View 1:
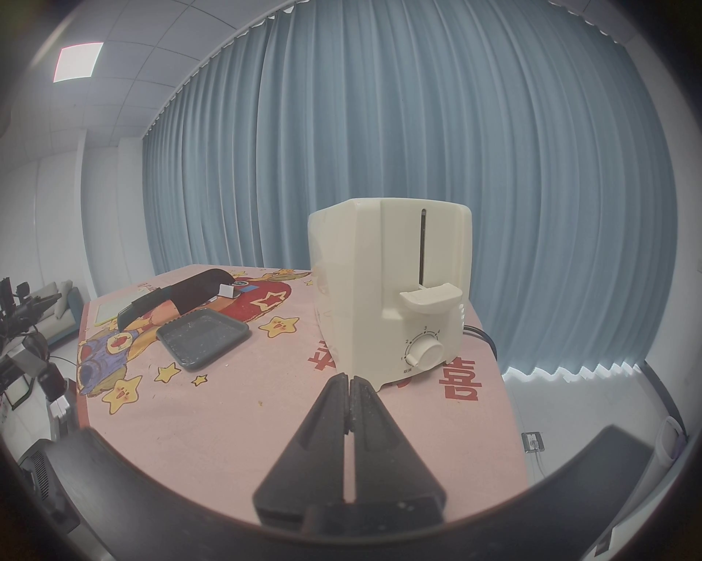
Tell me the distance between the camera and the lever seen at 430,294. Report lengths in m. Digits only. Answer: 0.133
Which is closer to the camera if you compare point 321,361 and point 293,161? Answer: point 321,361
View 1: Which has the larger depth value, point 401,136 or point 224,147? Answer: point 224,147
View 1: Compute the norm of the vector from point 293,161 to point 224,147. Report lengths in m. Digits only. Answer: 0.742
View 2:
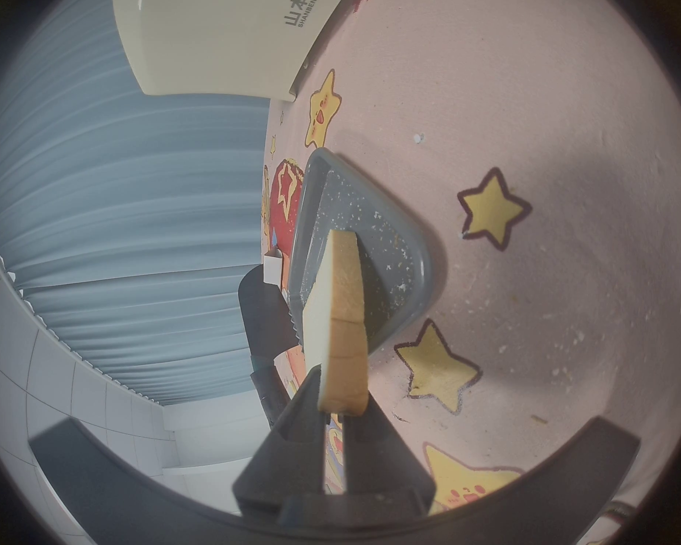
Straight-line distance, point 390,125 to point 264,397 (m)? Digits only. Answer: 0.235
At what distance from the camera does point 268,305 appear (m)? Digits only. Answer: 0.255
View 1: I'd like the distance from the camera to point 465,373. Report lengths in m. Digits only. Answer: 0.170
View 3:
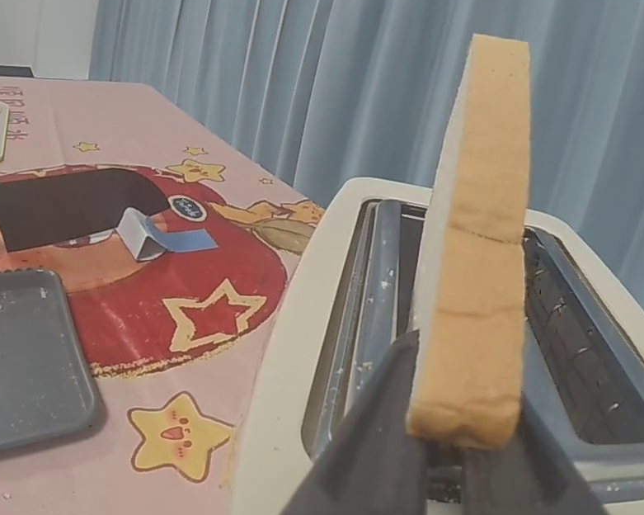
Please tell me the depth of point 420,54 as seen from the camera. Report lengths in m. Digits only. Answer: 0.966
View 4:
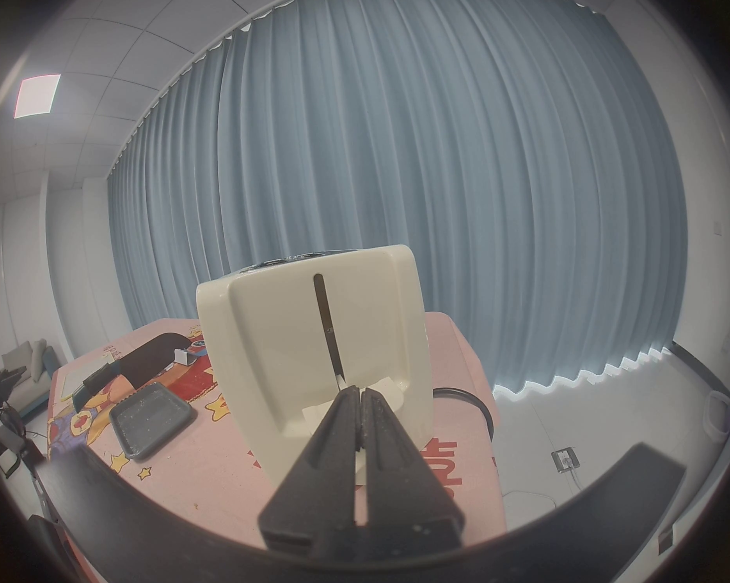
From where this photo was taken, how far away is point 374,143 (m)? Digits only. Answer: 0.793
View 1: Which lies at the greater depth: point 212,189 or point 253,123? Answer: point 212,189
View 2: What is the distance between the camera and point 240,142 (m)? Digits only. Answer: 0.646
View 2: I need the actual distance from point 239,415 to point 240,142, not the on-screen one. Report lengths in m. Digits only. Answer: 3.948
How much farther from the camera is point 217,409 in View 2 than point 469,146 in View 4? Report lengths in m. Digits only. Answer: 1.868
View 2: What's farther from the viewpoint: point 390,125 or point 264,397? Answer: point 264,397
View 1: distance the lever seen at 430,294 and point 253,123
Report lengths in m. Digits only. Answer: 1.546
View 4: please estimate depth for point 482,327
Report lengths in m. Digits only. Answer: 0.915
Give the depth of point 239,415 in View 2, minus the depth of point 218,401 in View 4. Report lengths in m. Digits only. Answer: 2.446
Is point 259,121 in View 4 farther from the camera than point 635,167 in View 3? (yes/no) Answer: Yes.
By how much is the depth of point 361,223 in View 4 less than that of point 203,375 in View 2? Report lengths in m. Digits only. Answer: 1.039
